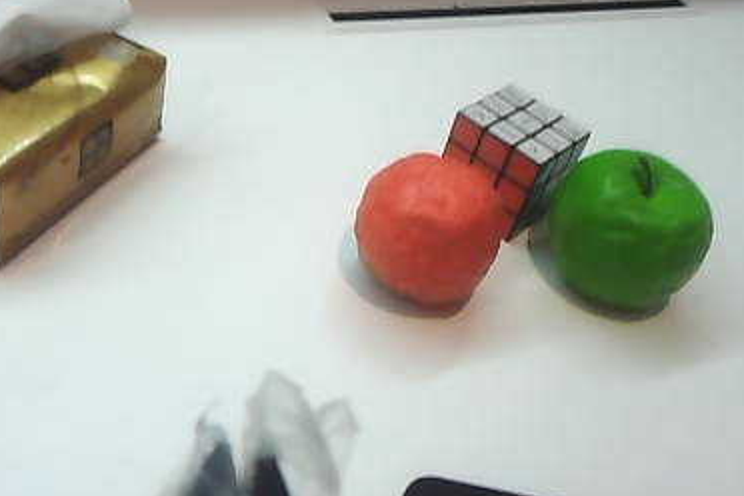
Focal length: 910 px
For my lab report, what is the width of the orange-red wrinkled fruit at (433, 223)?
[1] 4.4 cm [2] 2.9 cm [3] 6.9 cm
3
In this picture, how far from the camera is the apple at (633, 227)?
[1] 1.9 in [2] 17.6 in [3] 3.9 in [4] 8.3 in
2
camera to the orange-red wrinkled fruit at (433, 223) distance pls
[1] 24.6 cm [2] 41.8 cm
2
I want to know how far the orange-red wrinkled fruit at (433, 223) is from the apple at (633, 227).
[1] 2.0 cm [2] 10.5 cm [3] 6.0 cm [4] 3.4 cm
2
